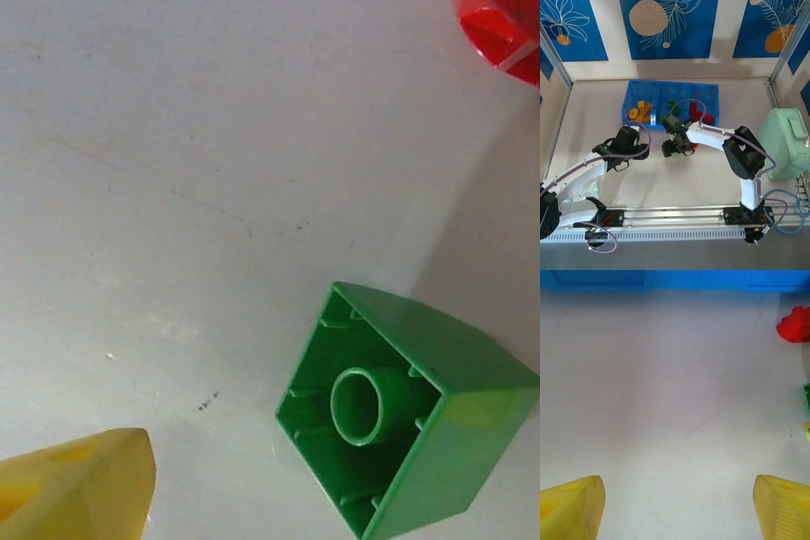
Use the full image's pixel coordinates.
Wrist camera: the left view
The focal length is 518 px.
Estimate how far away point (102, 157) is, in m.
0.104
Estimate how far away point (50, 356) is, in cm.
11.8
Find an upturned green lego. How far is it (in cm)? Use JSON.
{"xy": [407, 409], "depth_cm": 8.6}
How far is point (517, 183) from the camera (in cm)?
9.4
